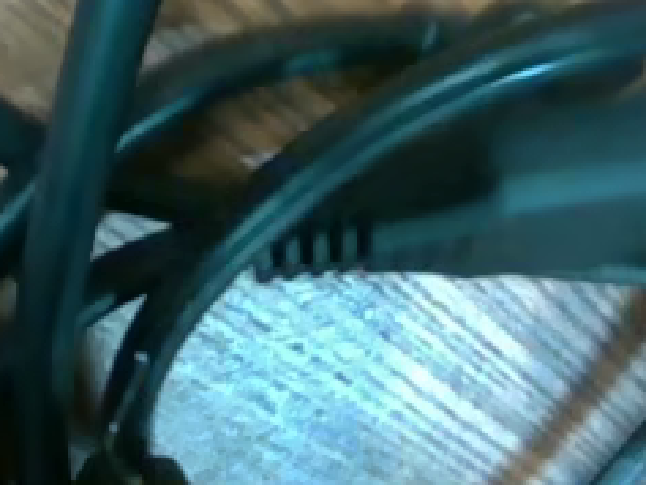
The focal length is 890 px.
### What is the distance between the camera and point 53,159 (cm)? Tell me briefly.
Around 7.7cm.

### Guess how far point 527,66 is from the lens. Answer in cm. Tell me briefly.
Maybe 9.1cm.

### How far is point 636,235 from me, looking through this camera (cm)? Tell me briefly.
The depth is 10.3cm.

